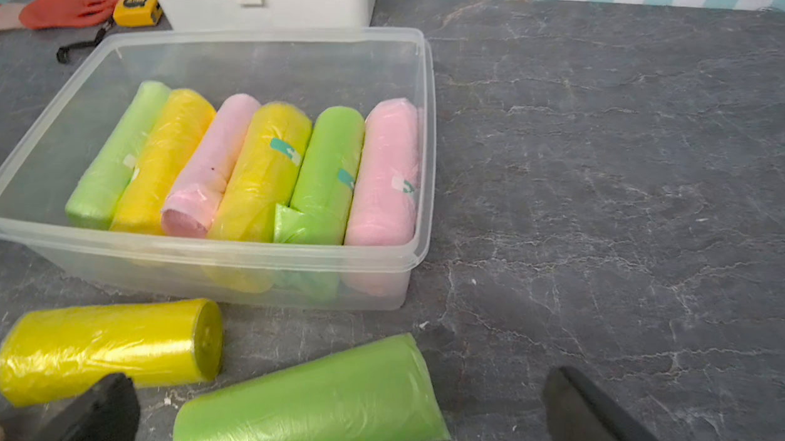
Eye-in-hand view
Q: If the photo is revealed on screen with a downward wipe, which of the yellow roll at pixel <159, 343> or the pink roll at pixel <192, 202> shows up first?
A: The pink roll.
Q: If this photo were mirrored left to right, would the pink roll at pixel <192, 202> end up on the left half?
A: No.
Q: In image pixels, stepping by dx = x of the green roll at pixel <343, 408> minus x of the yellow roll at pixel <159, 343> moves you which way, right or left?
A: Right.
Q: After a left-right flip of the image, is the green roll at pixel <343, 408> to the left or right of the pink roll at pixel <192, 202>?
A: Left.
